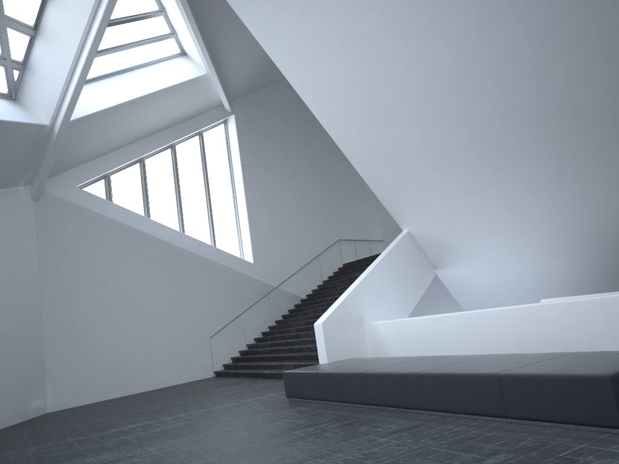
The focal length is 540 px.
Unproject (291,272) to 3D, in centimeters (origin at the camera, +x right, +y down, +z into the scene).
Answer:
(-73, 161, 2116)

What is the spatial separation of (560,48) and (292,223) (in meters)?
14.5

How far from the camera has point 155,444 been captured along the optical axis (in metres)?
7.31

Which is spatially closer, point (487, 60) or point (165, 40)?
point (487, 60)

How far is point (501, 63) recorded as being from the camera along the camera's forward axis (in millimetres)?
9156

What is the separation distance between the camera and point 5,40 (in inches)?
447

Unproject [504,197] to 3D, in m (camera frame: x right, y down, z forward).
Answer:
(4.54, -0.81, 12.49)

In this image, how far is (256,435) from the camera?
6.98 m

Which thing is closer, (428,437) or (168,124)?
(428,437)

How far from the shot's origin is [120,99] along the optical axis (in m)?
15.1

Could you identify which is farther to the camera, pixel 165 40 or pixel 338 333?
pixel 165 40

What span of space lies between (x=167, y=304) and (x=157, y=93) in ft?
21.4

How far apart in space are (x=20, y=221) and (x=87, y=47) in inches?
191

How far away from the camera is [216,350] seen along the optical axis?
58.4ft

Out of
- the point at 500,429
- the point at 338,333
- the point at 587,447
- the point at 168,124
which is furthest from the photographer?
the point at 168,124

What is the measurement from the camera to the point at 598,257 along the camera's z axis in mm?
12467

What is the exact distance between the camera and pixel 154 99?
16315mm

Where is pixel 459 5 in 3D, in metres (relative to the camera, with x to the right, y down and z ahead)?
(2.41, -3.64, 8.62)

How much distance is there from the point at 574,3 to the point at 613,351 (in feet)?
15.9

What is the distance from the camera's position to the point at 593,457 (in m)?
4.19

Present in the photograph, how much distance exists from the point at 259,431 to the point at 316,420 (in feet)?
2.65

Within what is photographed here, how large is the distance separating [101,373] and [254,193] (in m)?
8.69

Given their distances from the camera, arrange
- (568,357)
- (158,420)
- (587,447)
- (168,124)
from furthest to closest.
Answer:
(168,124)
(158,420)
(568,357)
(587,447)
